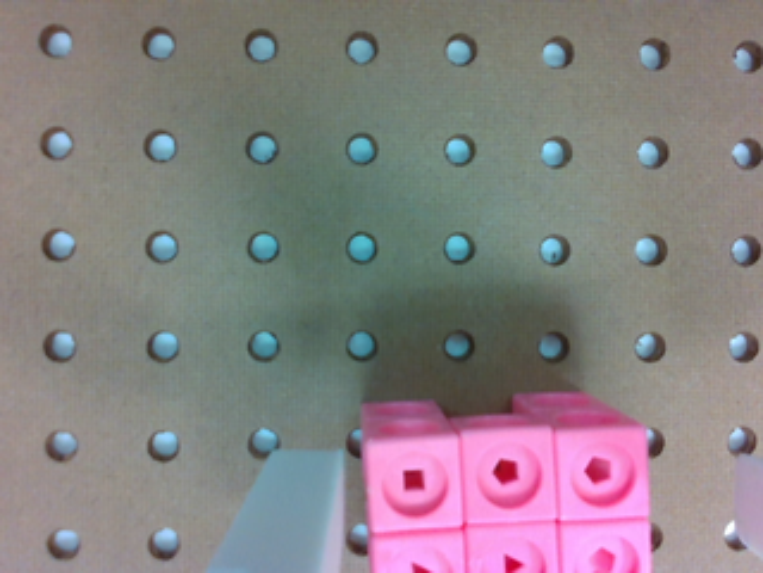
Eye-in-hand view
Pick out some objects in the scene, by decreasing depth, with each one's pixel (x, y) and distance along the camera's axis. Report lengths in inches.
- pink plastic block: [537, 402]; 7.2 in
- pink plastic block: [509, 473]; 6.3 in
- pink plastic block: [602, 471]; 6.2 in
- pink plastic block: [606, 545]; 6.1 in
- pink plastic block: [518, 547]; 6.1 in
- pink plastic block: [411, 464]; 6.0 in

